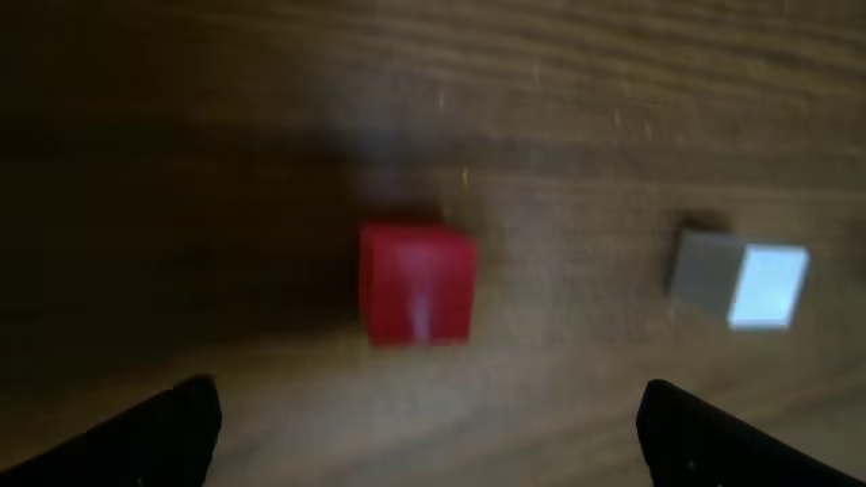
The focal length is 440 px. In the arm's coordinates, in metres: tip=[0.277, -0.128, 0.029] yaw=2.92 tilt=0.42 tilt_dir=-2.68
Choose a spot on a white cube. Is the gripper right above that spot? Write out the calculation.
White cube: at (742, 276)
Going straight down, the gripper lands at: (387, 331)
Gap right in the image ≈ 0.107 m
Gap up in the image ≈ 0.017 m
Image right, in the arm's axes = (cos(yaw), sin(yaw)) = (cos(2.92), sin(2.92)) = (-0.976, 0.220)
Image up, in the arm's axes = (-sin(yaw), cos(yaw)) = (-0.220, -0.976)
Move = gap right × image right + gap up × image up = 0.107 × (-0.976, 0.220) + 0.017 × (-0.220, -0.976) = (-0.108, 0.007) m
New position = tip + move = (0.277, -0.128) + (-0.108, 0.007) = (0.169, -0.121) m
Length of the move = √((-0.108)² + 0.007²) = 0.108 m
Lined up (within 0.02 m)? 0.108 ≥ 0.02, so no
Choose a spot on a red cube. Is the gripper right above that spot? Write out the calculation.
Red cube: at (416, 283)
Going straight down, the gripper lands at: (387, 331)
Gap right in the image ≈ 0.002 m
Gap up in the image ≈ 0.023 m
Image right, in the arm's axes = (cos(yaw), sin(yaw)) = (cos(2.92), sin(2.92)) = (-0.976, 0.220)
Image up, in the arm's axes = (-sin(yaw), cos(yaw)) = (-0.220, -0.976)
Move = gap right × image right + gap up × image up = 0.002 × (-0.976, 0.220) + 0.023 × (-0.220, -0.976) = (-0.007, -0.022) m
New position = tip + move = (0.277, -0.128) + (-0.007, -0.022) = (0.270, -0.150) m
Length of the move = √((-0.007)² + (-0.022)²) = 0.023 m
Lined up (within 0.02 m)? 0.023 ≥ 0.02, so no
